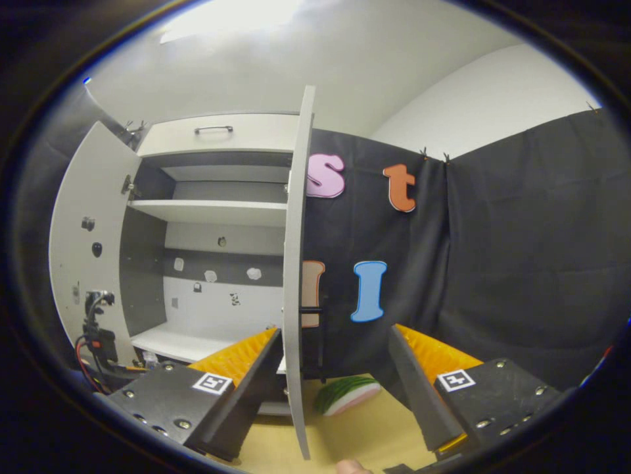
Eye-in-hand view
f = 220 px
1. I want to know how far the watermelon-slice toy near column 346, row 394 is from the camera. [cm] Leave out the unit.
60.5
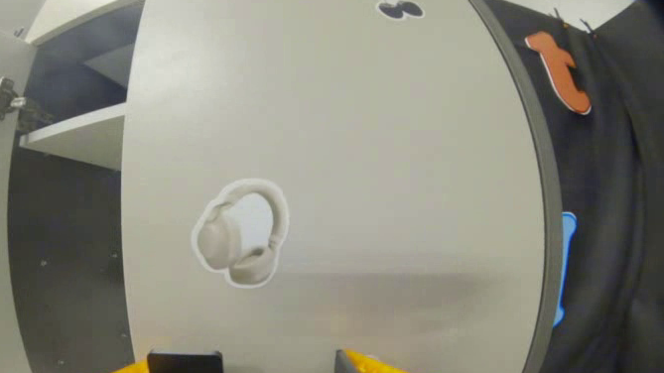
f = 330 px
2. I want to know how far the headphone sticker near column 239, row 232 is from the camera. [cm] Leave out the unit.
14.5
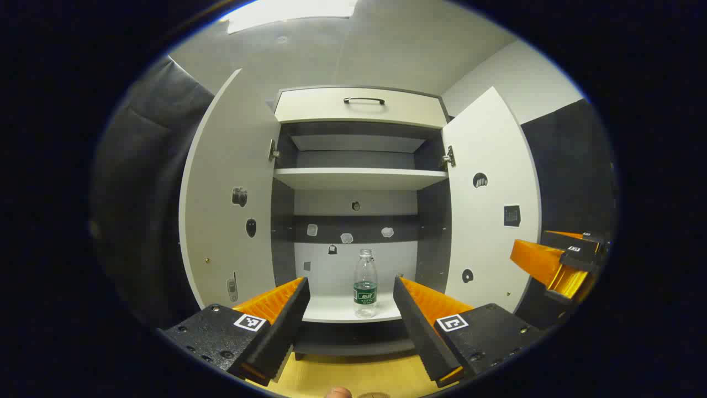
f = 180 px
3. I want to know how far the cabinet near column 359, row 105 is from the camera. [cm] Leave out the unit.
41.3
